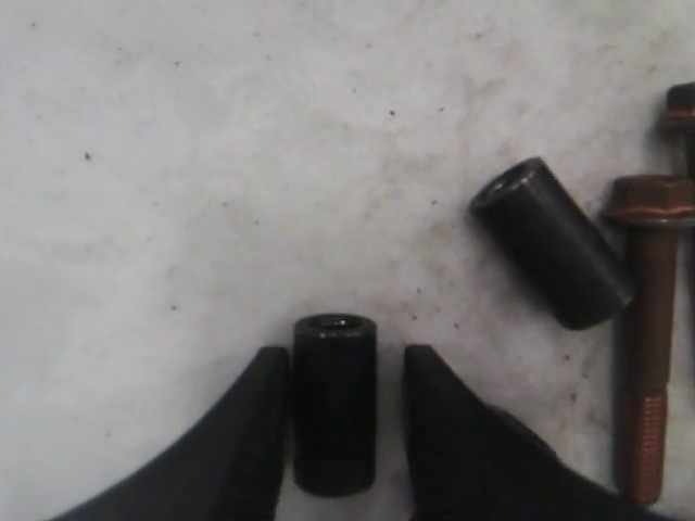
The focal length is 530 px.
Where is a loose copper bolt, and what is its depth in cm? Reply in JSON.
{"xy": [648, 327], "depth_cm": 11.3}
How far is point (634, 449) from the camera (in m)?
0.118
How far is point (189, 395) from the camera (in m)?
0.122
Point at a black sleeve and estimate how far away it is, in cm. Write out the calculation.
Pixel: (335, 417)
Opposite edges: (334, 314), (334, 497)
Size in the image = 497 - 314 = 183 px
Actual size: about 3.6 cm
Distance from the camera = focal length * actual size / size in the image = 530 * 3.6 / 183 = 10.4 cm
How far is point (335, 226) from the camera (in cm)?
11.9
